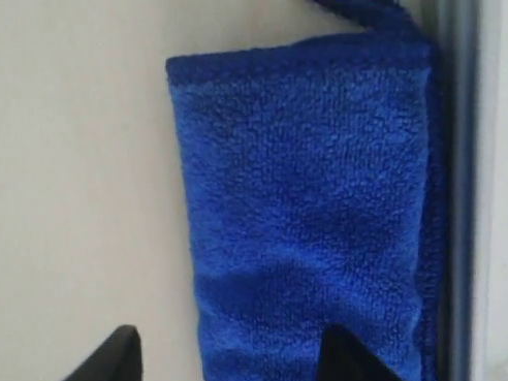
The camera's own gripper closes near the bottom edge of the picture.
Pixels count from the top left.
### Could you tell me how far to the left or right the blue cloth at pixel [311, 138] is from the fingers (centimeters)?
Roughly 1.9cm to the right.

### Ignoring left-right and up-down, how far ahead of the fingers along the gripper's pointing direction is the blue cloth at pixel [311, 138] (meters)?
Around 0.022m forward.

